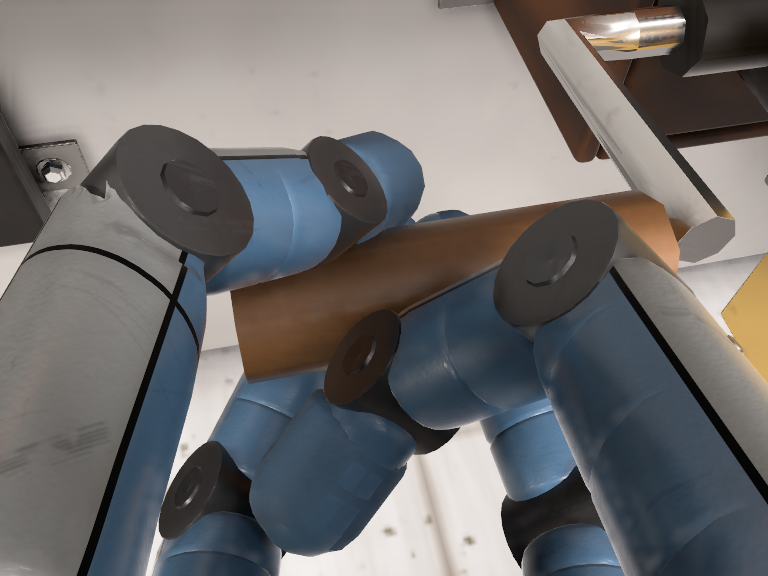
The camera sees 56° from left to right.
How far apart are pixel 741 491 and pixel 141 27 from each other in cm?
28.9

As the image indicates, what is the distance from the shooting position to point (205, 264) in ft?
0.253

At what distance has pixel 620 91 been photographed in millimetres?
153

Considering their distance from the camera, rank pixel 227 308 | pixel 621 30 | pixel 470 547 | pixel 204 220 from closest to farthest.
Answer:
pixel 204 220, pixel 621 30, pixel 470 547, pixel 227 308

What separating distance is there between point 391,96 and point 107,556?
31.3 cm

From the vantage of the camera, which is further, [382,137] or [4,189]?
[4,189]

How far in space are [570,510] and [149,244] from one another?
8.0 centimetres

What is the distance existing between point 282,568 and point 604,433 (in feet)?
1.277

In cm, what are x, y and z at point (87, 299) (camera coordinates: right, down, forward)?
(-2.5, 0.1, 6.2)

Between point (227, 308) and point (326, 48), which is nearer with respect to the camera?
point (326, 48)

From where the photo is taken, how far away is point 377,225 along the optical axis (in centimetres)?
10.8

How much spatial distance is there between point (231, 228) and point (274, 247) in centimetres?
1.1

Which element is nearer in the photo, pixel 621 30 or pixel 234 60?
pixel 621 30

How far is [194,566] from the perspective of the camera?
10.7 centimetres

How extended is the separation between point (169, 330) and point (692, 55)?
0.160 meters

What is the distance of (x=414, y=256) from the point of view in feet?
0.376

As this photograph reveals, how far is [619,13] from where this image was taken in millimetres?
175

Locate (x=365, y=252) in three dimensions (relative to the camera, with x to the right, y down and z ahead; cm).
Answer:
(-0.3, -0.6, 11.4)

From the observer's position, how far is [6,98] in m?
0.298

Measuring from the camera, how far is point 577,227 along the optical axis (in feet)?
0.271

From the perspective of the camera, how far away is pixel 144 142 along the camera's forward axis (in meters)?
0.078

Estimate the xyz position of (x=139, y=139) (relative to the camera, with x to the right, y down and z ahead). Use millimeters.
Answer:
(-26, -16, 77)

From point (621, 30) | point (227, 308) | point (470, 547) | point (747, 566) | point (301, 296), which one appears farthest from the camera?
point (227, 308)
